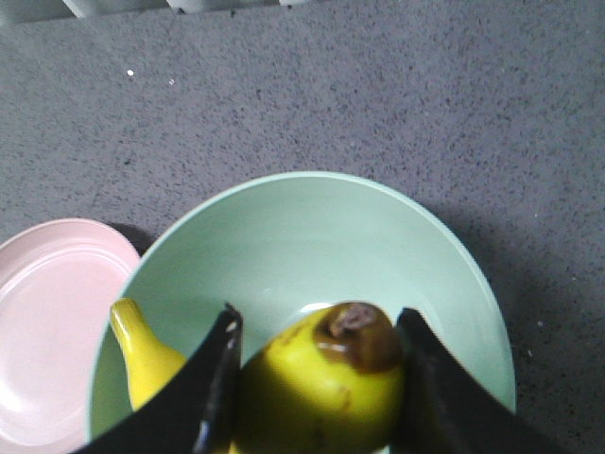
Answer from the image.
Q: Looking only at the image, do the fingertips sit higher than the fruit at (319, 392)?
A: yep
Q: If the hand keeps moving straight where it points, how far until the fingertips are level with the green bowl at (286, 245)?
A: 168 mm
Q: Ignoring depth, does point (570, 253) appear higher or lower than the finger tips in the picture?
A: higher
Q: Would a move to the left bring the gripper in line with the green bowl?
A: yep
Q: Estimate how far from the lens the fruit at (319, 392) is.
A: 84 mm
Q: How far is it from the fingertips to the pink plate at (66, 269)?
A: 333 mm
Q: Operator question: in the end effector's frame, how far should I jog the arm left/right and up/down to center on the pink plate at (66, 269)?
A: 195 mm to the left, 104 mm down
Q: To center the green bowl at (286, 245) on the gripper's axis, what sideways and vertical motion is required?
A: 10 mm to the left, 48 mm down
